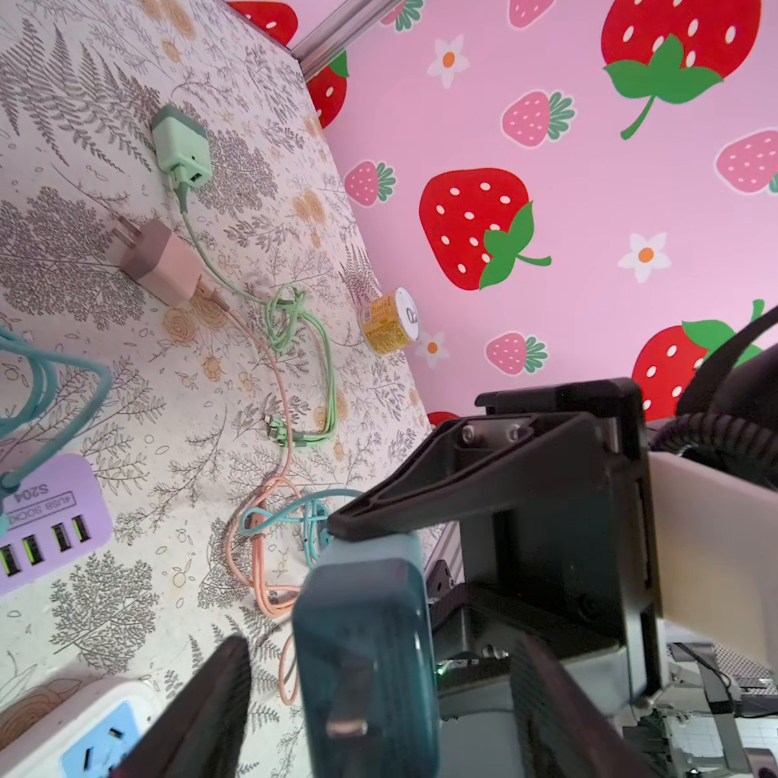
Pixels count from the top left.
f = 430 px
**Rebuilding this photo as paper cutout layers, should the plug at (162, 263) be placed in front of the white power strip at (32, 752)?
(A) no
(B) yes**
(A) no

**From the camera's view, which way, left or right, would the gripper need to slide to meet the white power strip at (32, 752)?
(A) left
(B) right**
(A) left

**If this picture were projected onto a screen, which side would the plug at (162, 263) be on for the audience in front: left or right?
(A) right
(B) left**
(B) left

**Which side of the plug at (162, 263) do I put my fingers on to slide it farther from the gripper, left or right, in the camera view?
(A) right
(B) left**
(A) right

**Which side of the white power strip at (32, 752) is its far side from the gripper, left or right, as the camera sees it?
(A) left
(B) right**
(A) left

